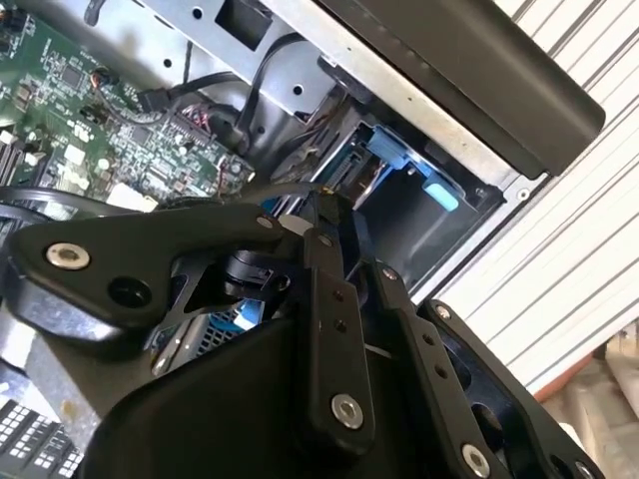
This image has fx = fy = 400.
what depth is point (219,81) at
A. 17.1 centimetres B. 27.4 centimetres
B
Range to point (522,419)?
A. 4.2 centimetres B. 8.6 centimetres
B
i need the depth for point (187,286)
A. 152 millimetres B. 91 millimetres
B
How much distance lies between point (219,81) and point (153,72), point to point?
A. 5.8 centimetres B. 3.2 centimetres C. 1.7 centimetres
A
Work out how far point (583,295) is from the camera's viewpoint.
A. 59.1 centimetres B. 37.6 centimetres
B
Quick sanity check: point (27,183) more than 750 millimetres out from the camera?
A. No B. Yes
A
